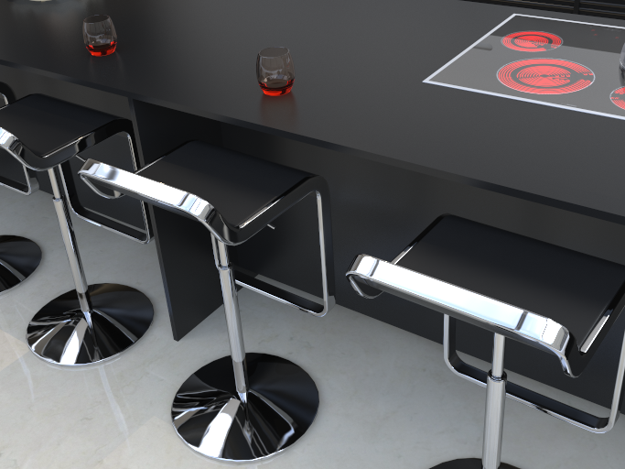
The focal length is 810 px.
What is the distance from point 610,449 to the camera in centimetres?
213

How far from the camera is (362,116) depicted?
1883 millimetres

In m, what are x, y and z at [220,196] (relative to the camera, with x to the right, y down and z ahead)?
(-0.21, -0.09, 1.84)

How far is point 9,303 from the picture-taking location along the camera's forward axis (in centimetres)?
279

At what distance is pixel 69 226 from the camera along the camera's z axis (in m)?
2.44

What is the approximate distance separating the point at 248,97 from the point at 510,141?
0.66 meters

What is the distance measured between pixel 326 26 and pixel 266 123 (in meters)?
0.68

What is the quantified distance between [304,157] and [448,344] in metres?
0.69

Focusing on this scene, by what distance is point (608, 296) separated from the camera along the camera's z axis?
1469mm

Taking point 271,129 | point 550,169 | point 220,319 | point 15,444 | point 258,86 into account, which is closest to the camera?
point 550,169

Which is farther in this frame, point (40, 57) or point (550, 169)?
point (40, 57)

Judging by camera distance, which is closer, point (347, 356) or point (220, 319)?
point (347, 356)

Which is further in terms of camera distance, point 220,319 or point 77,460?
point 220,319

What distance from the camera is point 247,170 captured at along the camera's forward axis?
1.94m

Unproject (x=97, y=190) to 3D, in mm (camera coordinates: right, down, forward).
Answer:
(-504, -104, 1875)

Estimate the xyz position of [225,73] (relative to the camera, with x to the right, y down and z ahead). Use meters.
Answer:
(-0.23, -0.43, 2.17)

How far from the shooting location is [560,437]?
217 centimetres

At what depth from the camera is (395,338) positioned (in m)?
2.53

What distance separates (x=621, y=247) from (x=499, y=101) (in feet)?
1.41

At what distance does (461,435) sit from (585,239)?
24.9 inches

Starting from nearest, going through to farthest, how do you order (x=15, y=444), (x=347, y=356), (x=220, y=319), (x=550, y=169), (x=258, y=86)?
(x=550, y=169) → (x=258, y=86) → (x=15, y=444) → (x=347, y=356) → (x=220, y=319)

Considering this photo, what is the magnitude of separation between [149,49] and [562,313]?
1.48 m

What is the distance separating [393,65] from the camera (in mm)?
2133
